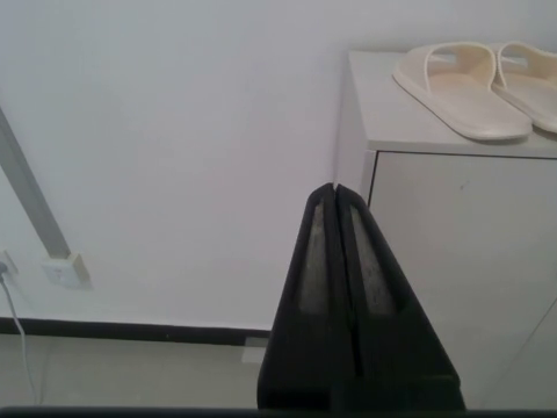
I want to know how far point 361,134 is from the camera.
approximately 28.8 centimetres

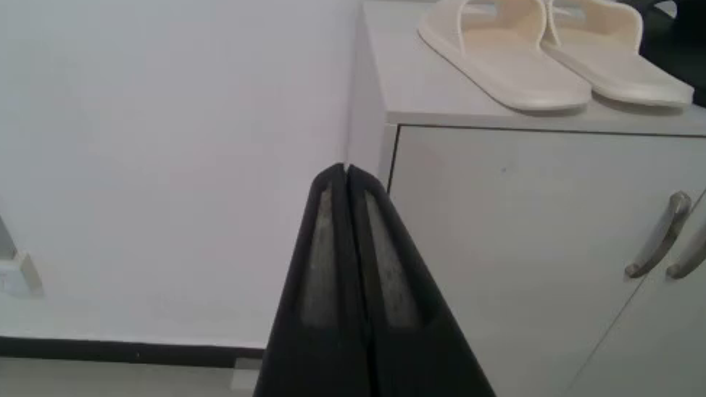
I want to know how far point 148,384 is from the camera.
approximately 74.8 centimetres

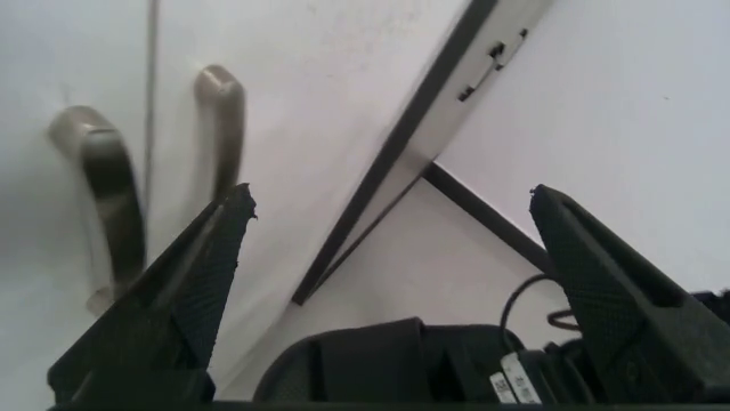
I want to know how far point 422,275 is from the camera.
approximately 100.2 centimetres

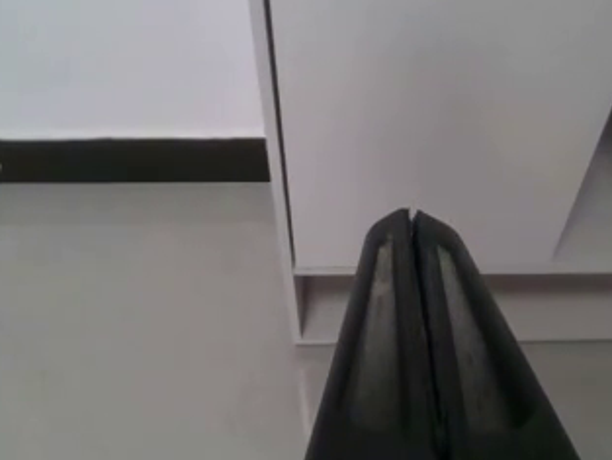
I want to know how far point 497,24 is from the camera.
approximately 33.8 centimetres

